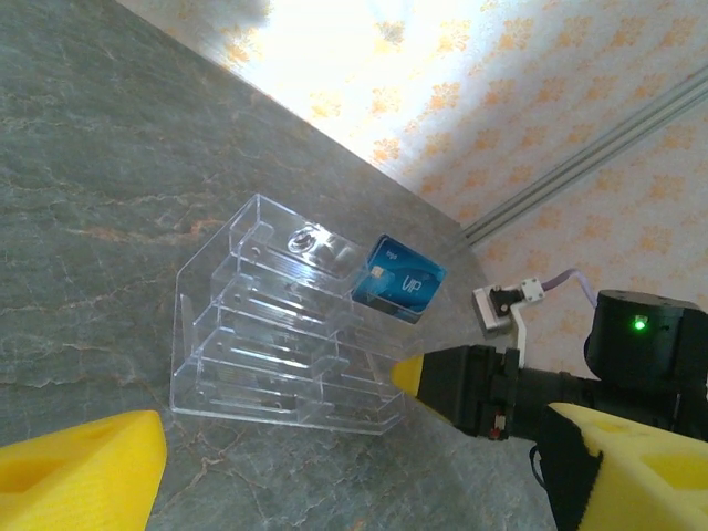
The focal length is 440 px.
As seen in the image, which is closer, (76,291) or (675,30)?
(76,291)

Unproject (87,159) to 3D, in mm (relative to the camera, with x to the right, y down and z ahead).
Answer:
(-189, -77, 312)

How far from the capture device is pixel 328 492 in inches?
12.18

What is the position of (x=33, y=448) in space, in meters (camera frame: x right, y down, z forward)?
(-0.054, 0.031, 0.074)

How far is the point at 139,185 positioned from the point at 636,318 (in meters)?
0.375

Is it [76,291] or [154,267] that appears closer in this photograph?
[76,291]

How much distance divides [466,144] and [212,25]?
454 millimetres

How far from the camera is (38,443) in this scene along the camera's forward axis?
76mm

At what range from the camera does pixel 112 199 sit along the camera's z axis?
0.310 metres

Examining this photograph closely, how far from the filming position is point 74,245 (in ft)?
0.884

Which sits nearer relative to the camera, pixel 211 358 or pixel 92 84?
pixel 211 358

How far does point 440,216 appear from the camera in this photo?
882mm

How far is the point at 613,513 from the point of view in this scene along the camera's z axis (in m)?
0.066

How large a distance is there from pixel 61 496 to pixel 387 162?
0.733 m

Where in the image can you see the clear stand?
[266, 355]

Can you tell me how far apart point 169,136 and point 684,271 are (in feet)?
2.573

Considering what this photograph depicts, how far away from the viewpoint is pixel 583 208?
838 mm

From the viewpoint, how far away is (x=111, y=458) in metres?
0.072
